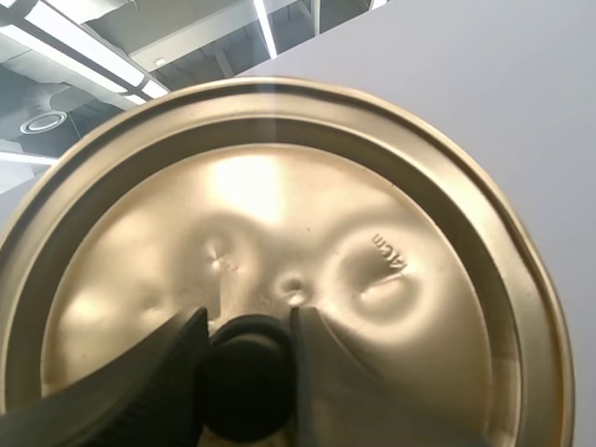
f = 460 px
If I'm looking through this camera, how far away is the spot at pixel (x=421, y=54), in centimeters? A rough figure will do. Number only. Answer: 22
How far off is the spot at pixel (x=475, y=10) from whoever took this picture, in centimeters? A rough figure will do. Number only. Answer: 22
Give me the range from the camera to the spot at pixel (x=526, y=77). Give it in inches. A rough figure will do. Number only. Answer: 8
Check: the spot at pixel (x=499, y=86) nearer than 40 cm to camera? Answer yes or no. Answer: yes
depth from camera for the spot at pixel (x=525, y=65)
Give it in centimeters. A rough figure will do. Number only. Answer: 22
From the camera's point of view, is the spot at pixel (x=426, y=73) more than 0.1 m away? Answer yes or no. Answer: yes
